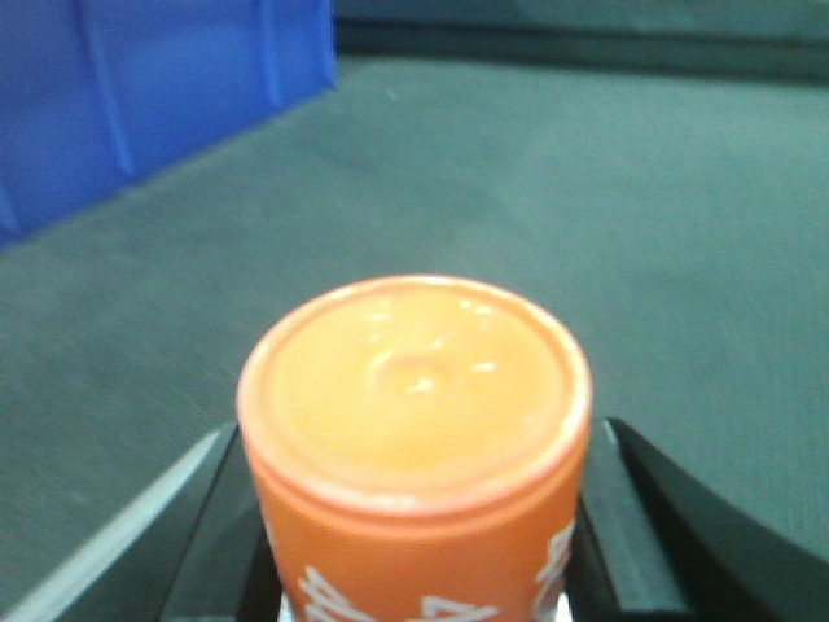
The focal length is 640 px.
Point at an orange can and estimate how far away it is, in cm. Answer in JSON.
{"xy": [416, 407], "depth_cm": 7.4}
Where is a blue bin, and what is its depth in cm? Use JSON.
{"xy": [119, 87], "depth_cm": 46.3}
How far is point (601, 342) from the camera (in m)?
0.310
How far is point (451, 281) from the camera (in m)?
0.093
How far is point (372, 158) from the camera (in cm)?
54.1
